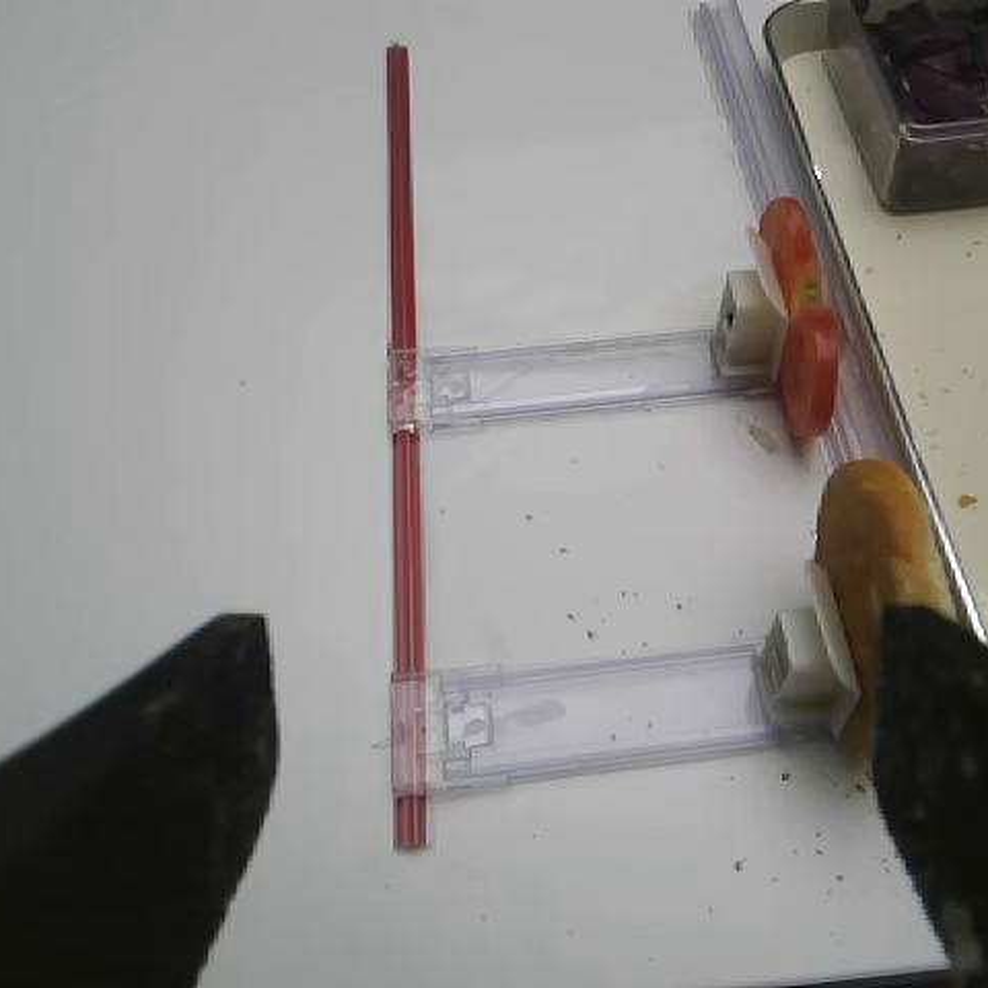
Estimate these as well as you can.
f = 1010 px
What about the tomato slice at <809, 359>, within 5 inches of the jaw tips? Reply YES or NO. NO.
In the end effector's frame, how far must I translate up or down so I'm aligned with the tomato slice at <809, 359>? Down 1.1 inches.
